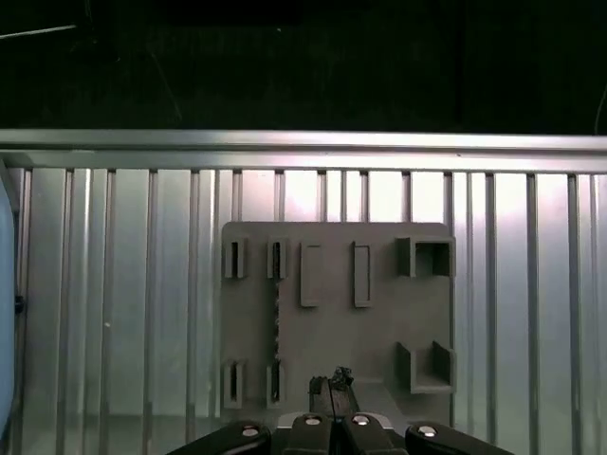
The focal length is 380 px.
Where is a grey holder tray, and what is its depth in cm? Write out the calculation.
Location: (363, 288)
Endpoints: (221, 322), (449, 323)
Apparent span = sqrt((449 - 221)^2 + (323 - 322)^2) = 228 px
True span ≈ 20.9 cm
Depth = focal length * true span / apparent span = 380 * 20.9 / 228 = 34.8 cm
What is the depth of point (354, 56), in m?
1.16
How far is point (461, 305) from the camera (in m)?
0.35
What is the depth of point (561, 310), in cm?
35.0
